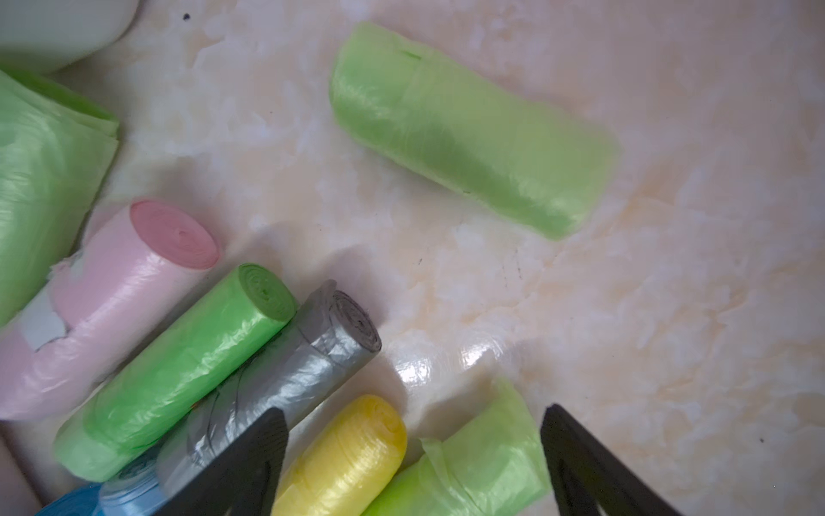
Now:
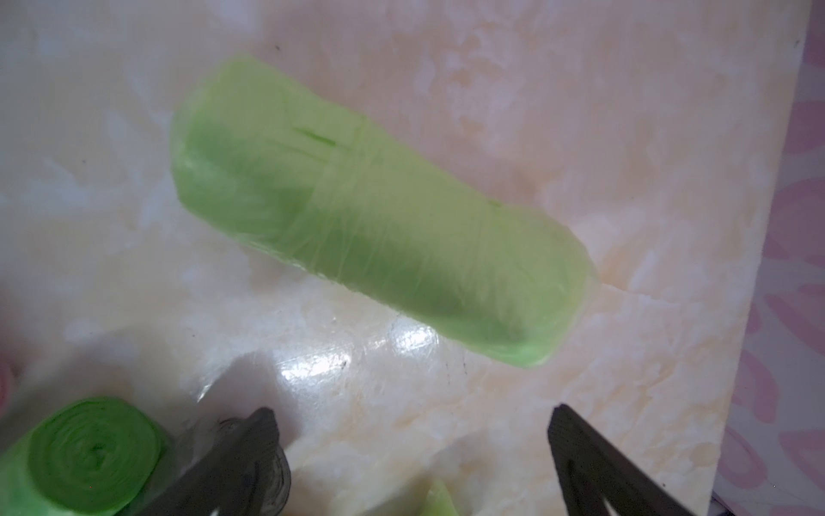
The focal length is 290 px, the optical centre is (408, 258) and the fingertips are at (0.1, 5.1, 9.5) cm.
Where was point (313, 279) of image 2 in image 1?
[399, 191]
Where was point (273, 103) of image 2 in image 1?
[386, 41]
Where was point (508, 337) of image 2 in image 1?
[540, 206]
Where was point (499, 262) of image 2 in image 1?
[531, 148]
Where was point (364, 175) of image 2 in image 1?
[438, 77]
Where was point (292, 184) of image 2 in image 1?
[397, 82]
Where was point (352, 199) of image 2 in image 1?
[431, 91]
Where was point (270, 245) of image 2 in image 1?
[377, 140]
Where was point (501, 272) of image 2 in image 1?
[533, 156]
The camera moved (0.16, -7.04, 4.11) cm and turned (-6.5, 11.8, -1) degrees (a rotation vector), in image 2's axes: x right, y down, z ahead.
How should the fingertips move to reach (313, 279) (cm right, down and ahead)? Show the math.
Match in image 1: (399, 191)
Lens distortion: small
With the camera's turn undone = (399, 191) rotated by (6.5, -11.8, 1) degrees = (338, 152)
Disparity in y = 152 - 279 = -127 px
Pixels from centre = 152 - 258 = -106 px
Depth = (focal length * move down - pixels from centre * move ahead) / disparity = (290 * (-7.04) - (-106) * 4.11) / (-127) = (-2041.6 - (-435.66)) / (-127) = -1605.94 / (-127) = 12.6 cm
Right of the camera = (x - centre x) * depth / focal length = (313 - 408) * 12.6 / 290 = -4.1 cm
Down from the camera = (y - centre y) * depth / focal length = (279 - 258) * 12.6 / 290 = 0.9 cm
Offset = (right, down, depth) - fingertips = (-4.1, 0.9, 12.6) - (0.1, 5.1, 9.5) = (-4.2, -4.2, 3.1) cm
If I closed now, would that point be between the fingertips? no
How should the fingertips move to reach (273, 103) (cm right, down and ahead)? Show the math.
Match in image 1: (386, 41)
Lens distortion: small, but non-square pixels can throw off triangulation
Depth by eye ≈ 7.7 cm
Right of the camera ≈ -3.6 cm
Down from the camera ≈ -3.9 cm
Offset = (right, down, depth) - fingertips = (-3.6, -3.9, 7.7) - (0.1, 5.1, 9.5) = (-3.7, -9.0, -1.8) cm
If I closed now, would that point be between the fingertips? no
